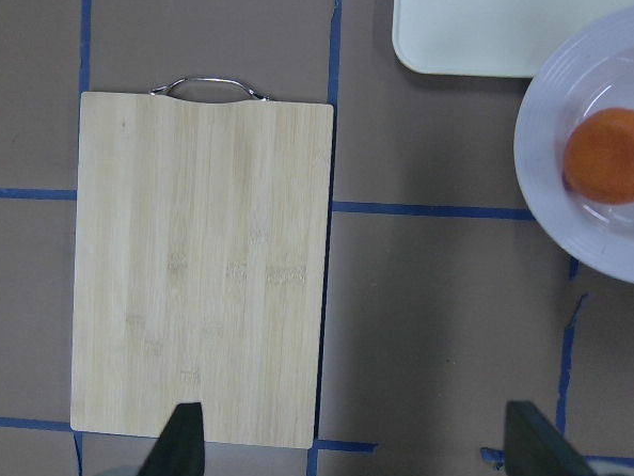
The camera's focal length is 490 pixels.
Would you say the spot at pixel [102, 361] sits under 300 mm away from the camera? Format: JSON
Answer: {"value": false}
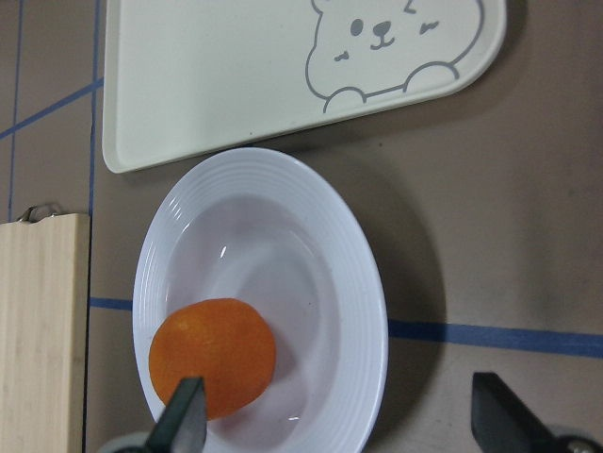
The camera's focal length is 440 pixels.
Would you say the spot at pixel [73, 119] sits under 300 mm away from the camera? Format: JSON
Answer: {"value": false}
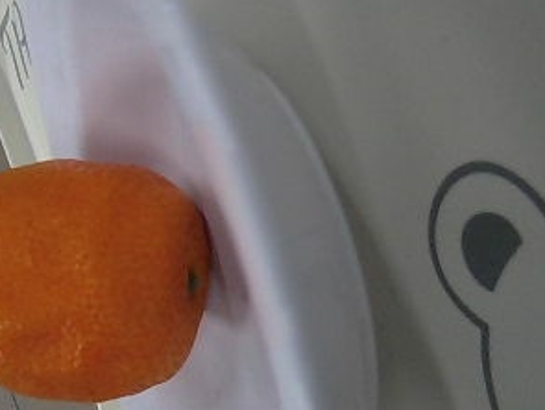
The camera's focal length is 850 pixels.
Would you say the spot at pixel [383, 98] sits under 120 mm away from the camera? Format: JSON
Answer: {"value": false}
